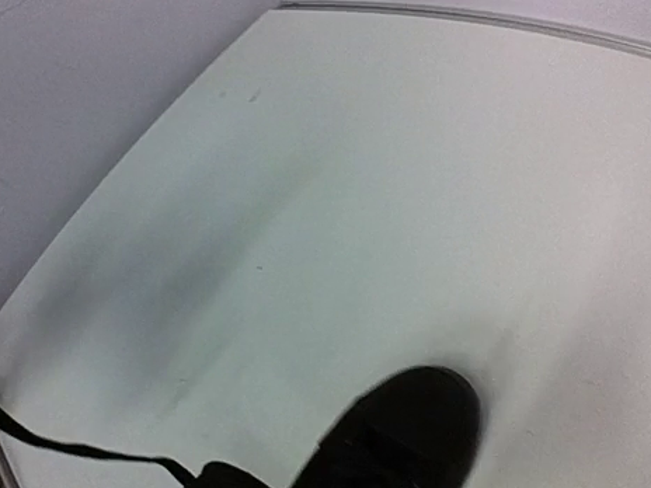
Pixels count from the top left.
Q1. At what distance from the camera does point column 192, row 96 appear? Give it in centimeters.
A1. Point column 192, row 96 sits about 64.8 centimeters away.

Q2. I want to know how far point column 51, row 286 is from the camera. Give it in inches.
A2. I'd estimate 21.1 inches.

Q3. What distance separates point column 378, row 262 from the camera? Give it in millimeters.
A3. Point column 378, row 262 sits about 376 millimeters away.

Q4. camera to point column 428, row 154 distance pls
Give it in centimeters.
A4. The camera is 42.0 centimeters from point column 428, row 154.

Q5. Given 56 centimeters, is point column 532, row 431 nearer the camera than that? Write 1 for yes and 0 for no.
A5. 1

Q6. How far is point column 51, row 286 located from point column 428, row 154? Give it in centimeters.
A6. I get 46.7 centimeters.

